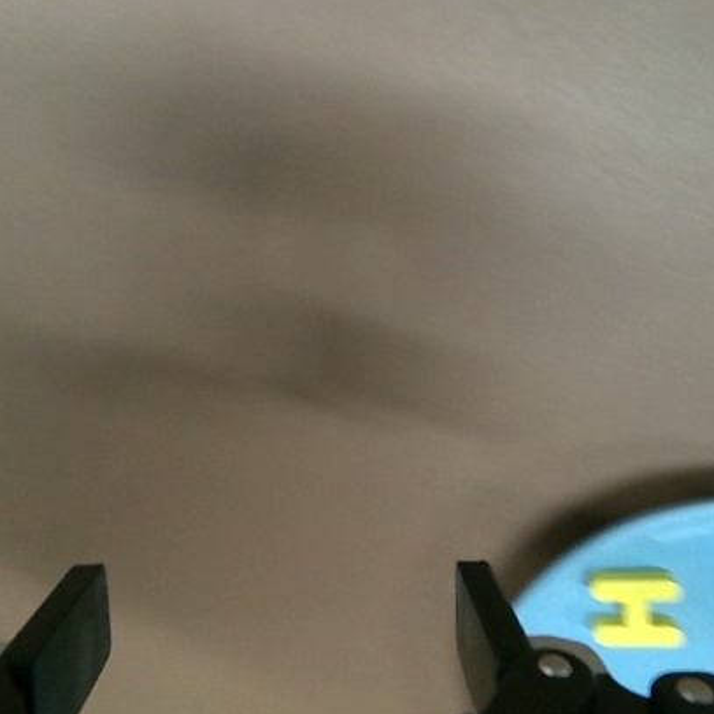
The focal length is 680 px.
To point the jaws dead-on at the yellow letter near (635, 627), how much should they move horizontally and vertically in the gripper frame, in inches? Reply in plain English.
5.2 inches right and 2.6 inches down should do it.
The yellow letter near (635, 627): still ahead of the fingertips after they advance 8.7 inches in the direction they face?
No.
